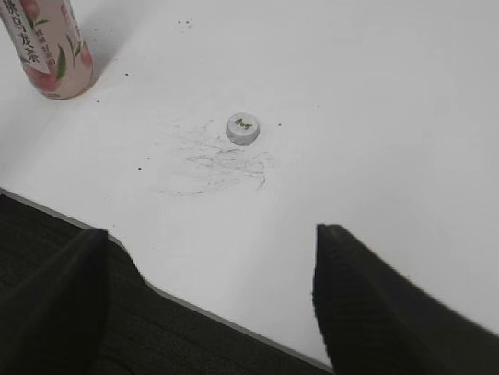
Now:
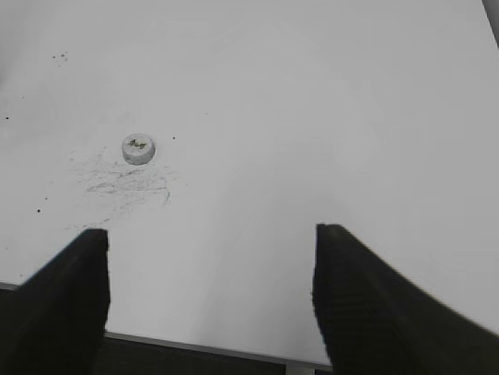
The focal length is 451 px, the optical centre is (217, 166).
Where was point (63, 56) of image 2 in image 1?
[187, 23]
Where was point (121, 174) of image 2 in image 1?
[221, 150]
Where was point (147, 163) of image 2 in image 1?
[249, 145]
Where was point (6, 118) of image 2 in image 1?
[126, 74]
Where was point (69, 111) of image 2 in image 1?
[183, 79]
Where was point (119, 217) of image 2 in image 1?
[212, 192]
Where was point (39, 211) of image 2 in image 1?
[139, 169]
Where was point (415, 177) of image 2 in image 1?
out of view
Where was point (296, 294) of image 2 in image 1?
hidden
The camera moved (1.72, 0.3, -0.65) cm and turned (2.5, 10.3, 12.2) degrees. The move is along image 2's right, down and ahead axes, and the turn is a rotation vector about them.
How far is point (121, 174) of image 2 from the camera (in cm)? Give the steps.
In image 1: (221, 150)
Lens distortion: small
Corrected for the turn = (221, 150) rotated by (-2.5, -10.3, -12.2) degrees = (138, 178)
Disparity in x = 138 - 121 = 17 px
Pixels from centre = 138 - 217 = -79 px
Depth = (focal length * move right - pixels from centre * move ahead) / disparity = (451 * 1.72 - (-79) * (-0.65)) / 17 = (775.72 - 51.35) / 17 = 724.37 / 17 = 42.6 cm
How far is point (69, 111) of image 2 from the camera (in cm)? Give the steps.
In image 1: (183, 79)
Lens distortion: small
Corrected for the turn = (183, 79) rotated by (-2.5, -10.3, -12.2) degrees = (84, 115)
Disparity in x = 84 - 69 = 15 px
Pixels from centre = 84 - 217 = -133 px
Depth = (focal length * move right - pixels from centre * move ahead) / disparity = (451 * 1.72 - (-133) * (-0.65)) / 15 = (775.72 - 86.45) / 15 = 689.27 / 15 = 46.0 cm
